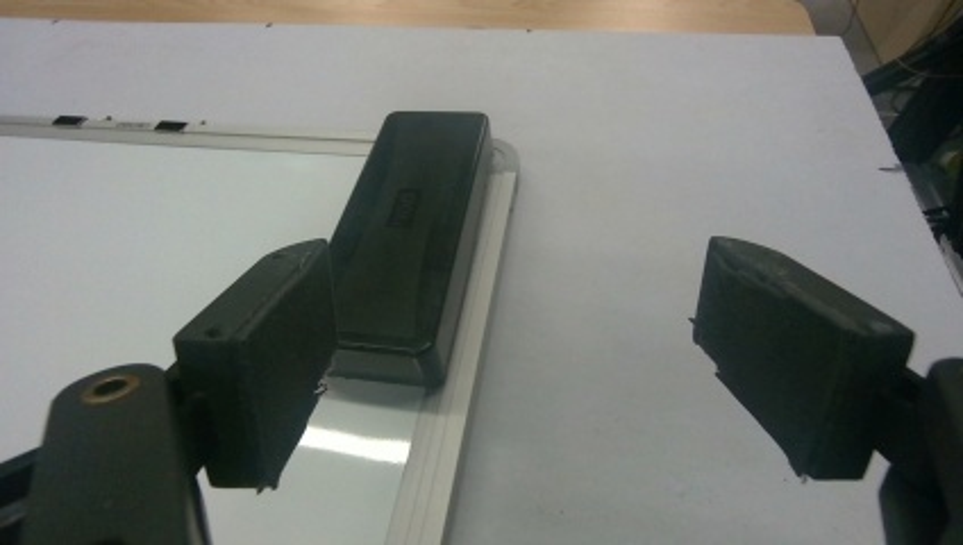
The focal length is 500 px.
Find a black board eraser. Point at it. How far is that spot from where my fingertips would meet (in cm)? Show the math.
Where the fingertips would meet: pixel (519, 301), depth ≈ 11.2 cm
Black board eraser: pixel (405, 232), depth ≈ 18.6 cm
Ahead = object depth - fingertip depth = 18.6 - 11.2 = 7.4 cm
Right of the fingertips ≈ -3.7 cm
Down from the fingertips ≈ -2.1 cm
Straight-line distance = √(ahead² + right² + down²) = √(7.4² + (-3.7)² + (-2.1)²) = 8.5 cm
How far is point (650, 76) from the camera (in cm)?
30.3
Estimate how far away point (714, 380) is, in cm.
18.1
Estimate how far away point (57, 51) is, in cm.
38.2
